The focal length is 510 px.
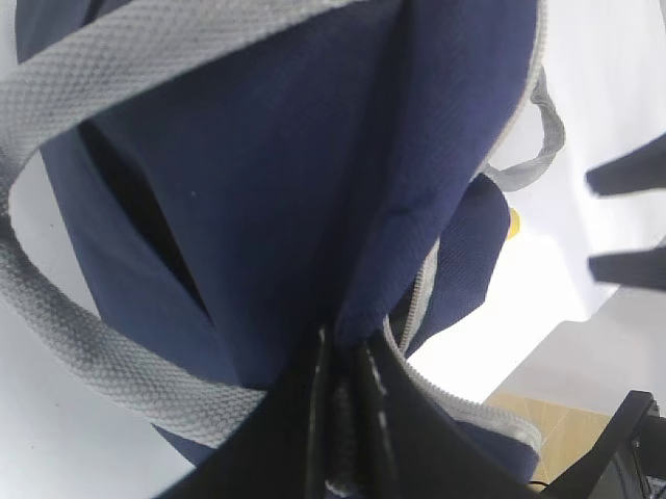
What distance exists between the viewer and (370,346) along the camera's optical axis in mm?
106

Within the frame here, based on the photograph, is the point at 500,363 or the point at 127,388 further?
the point at 500,363

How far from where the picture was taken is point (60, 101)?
9.9 centimetres

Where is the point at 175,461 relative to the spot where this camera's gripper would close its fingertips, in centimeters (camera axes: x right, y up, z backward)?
(-8.1, -8.3, -13.9)

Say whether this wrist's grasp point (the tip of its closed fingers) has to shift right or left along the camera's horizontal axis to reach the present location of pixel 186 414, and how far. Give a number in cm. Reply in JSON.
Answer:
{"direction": "left", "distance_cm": 3.3}

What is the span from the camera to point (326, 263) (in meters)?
0.120

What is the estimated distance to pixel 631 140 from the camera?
62.4 cm

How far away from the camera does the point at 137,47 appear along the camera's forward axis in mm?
98

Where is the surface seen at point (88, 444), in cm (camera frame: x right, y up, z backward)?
(-11.1, -9.7, -23.6)

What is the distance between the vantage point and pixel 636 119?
0.636 metres

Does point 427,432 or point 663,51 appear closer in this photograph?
point 427,432

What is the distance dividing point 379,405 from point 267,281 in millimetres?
46

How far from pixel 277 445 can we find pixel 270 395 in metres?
0.015

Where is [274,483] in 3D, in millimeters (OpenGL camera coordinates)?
(-7, -31, -63)

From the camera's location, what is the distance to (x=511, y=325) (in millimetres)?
455

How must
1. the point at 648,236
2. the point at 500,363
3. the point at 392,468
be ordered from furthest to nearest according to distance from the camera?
the point at 648,236 > the point at 500,363 > the point at 392,468

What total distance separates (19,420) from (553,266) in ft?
1.480

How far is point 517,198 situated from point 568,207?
0.092 m

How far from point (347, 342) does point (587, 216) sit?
1.700ft

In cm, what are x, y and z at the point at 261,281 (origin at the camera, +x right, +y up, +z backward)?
(-1.7, -1.1, -12.0)

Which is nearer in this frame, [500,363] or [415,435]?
[415,435]

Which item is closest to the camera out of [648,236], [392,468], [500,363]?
[392,468]

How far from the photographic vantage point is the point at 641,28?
2.174 ft

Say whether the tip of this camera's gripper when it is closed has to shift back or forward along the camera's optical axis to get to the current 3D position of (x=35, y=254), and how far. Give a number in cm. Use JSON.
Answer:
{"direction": "forward", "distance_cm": 10.6}

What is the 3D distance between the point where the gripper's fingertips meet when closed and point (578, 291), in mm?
479

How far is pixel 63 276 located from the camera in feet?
0.764
